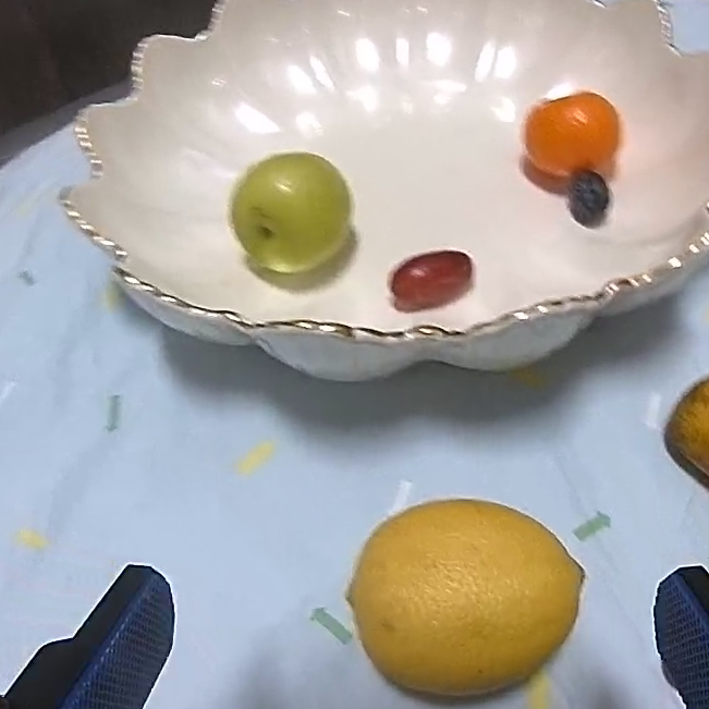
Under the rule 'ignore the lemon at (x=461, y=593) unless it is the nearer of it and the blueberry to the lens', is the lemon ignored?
no
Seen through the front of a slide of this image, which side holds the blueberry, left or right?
right
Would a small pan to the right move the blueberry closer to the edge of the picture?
no
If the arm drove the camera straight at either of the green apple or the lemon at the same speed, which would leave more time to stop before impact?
the green apple
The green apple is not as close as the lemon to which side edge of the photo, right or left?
right
